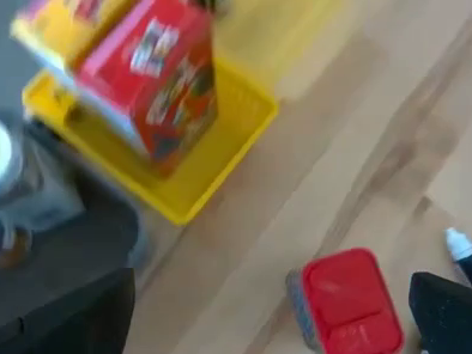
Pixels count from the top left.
Should the hand be moved left or right to match up with the red-lidded smoked paprika tin at (x=346, y=316)? Answer in JSON.
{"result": "right"}

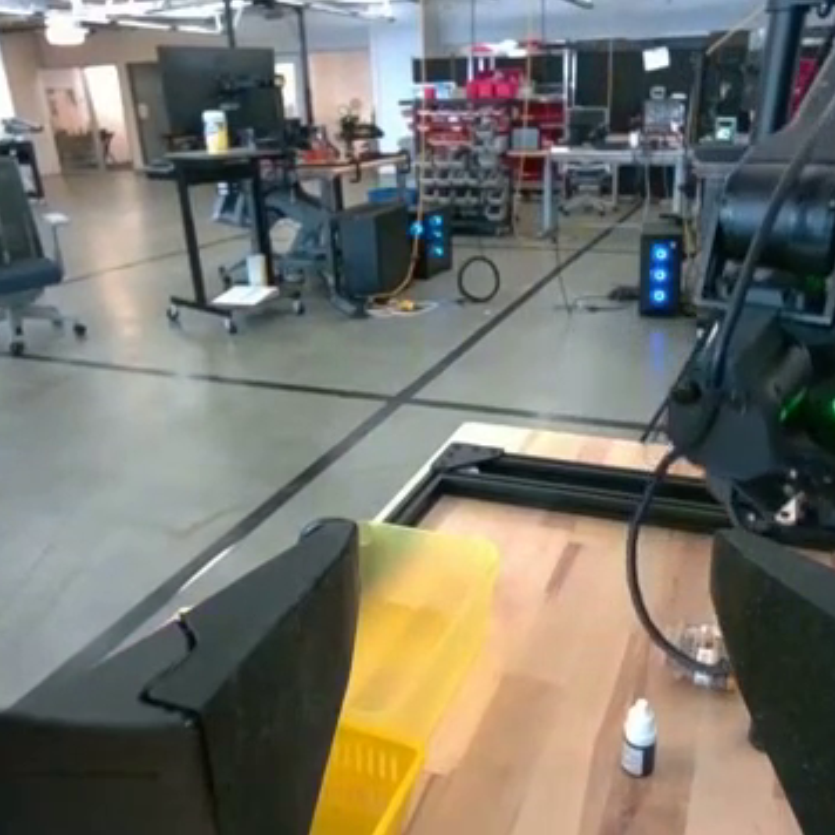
Should the hand be moved left or right to match up with the small bottle at (x=636, y=758)? Answer in JSON.
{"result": "right"}

